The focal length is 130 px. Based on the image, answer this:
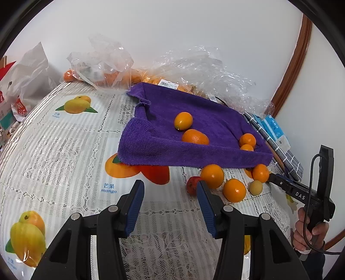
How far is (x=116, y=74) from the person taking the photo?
0.740 ft

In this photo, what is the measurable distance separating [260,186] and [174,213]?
160mm

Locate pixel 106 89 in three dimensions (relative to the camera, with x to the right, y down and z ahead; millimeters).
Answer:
(-156, -147, 273)

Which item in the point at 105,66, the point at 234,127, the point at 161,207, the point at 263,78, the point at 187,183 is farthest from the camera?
the point at 263,78

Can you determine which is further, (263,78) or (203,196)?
(263,78)

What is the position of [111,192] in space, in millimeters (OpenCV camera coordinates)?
(-62, 46, 126)

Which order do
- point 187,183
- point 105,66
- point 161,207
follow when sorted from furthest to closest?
point 105,66
point 187,183
point 161,207

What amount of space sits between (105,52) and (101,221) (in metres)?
0.27

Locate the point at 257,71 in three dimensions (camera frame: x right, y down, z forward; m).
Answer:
(0.419, -0.376, 0.455)

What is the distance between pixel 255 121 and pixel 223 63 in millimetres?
273

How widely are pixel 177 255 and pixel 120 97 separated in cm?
30.4

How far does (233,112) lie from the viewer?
0.39 metres

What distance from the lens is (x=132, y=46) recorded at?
0.33m

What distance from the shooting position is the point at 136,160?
158 millimetres

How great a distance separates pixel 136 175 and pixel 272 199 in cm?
27.3

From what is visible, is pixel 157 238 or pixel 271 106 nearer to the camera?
pixel 157 238

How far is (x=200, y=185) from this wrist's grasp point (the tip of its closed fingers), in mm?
36

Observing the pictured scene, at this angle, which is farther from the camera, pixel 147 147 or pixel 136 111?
pixel 136 111

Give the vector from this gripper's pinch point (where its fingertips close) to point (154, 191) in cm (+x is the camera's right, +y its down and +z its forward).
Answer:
(-1.7, 1.3, 1.6)

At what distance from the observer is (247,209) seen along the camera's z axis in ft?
0.55

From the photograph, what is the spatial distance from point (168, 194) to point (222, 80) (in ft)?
1.58

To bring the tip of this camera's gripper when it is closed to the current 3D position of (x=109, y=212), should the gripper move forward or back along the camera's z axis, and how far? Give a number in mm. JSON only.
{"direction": "back", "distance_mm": 61}

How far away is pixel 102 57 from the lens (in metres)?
0.19

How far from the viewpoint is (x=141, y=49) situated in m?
0.34

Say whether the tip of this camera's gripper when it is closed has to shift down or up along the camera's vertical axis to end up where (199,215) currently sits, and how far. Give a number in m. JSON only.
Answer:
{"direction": "down", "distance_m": 0.043}

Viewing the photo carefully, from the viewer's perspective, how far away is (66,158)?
0.416 feet

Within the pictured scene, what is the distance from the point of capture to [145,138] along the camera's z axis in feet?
0.48
